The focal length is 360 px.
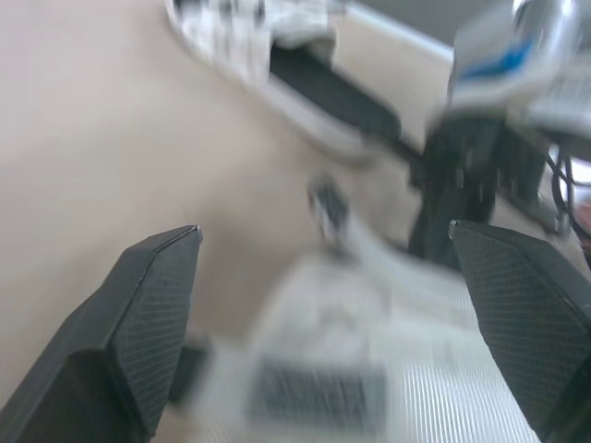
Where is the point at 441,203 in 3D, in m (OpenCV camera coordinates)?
(0.076, -0.008, 0.193)

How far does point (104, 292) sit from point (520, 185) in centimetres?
18.6

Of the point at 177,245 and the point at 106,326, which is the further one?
the point at 177,245

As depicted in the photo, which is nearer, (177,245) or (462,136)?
(177,245)

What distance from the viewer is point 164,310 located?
0.07 m

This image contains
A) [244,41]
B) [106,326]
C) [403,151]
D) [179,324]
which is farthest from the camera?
[244,41]

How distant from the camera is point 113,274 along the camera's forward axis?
0.224 ft

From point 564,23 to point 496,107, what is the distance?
61 mm

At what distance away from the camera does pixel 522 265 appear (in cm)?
7.2

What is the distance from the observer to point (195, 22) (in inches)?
11.73

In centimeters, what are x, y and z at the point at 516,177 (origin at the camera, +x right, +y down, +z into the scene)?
(10.7, -2.0, 17.7)

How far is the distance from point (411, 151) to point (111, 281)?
0.19 m

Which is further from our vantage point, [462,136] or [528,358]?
[462,136]

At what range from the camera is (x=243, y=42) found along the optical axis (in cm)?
29.1

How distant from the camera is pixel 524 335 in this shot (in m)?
0.07

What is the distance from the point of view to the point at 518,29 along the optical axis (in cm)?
19.6

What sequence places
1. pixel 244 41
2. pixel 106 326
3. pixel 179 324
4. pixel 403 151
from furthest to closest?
pixel 244 41 → pixel 403 151 → pixel 179 324 → pixel 106 326

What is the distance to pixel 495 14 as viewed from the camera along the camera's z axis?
216mm

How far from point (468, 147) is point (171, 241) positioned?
6.28 inches

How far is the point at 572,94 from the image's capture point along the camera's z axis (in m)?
0.14

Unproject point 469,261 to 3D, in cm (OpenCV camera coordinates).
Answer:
(4.5, 1.1, 9.5)

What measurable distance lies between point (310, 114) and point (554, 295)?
238 mm

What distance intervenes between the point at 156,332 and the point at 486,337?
7.5 cm
